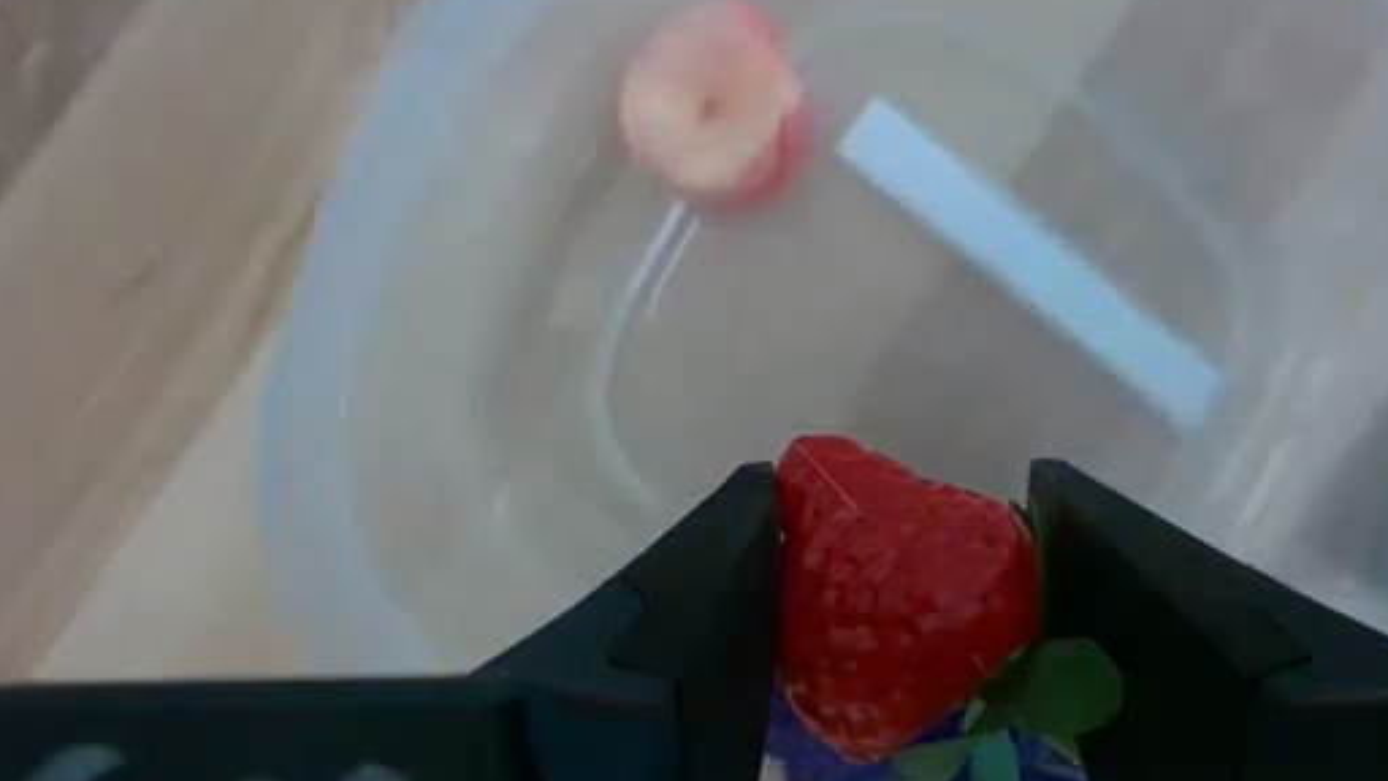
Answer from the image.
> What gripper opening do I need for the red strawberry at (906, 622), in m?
~0.026 m
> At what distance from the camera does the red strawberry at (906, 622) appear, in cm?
~8.5 cm
